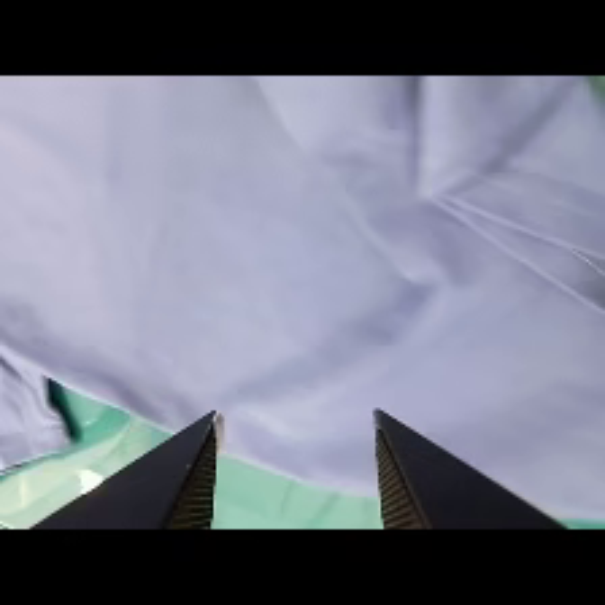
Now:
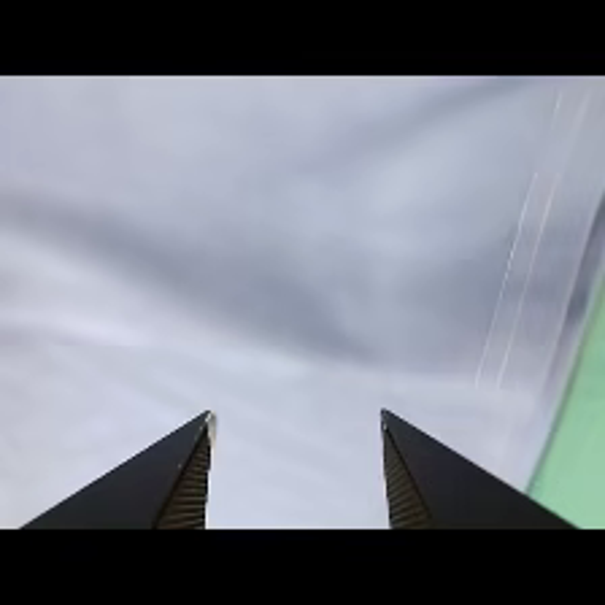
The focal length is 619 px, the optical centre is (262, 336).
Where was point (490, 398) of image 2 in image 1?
out of view
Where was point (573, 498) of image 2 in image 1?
out of view
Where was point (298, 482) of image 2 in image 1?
[450, 353]
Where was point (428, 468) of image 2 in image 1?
on the gripper
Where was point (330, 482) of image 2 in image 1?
[487, 349]
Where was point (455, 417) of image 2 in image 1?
out of view
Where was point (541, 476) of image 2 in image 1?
out of view
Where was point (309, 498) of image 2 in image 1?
[462, 373]
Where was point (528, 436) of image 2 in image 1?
out of view
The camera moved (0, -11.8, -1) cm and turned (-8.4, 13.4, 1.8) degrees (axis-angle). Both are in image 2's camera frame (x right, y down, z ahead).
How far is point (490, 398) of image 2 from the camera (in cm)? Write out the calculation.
Match in image 1: out of view, so can't triangulate
Depth ≈ 27.7 cm
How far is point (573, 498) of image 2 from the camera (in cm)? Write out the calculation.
Match in image 1: out of view, so can't triangulate
Depth ≈ 28.9 cm
